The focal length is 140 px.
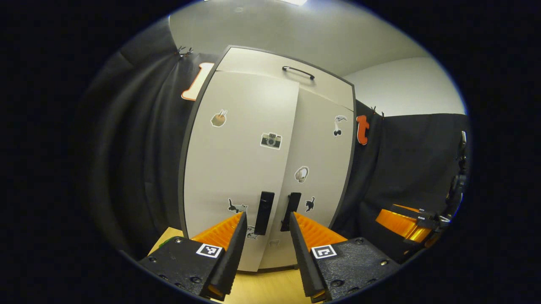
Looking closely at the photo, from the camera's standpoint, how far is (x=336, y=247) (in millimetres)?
57

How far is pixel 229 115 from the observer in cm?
13.0

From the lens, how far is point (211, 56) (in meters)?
0.22

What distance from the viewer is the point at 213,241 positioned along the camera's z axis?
0.244ft

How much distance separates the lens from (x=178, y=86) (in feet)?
0.62
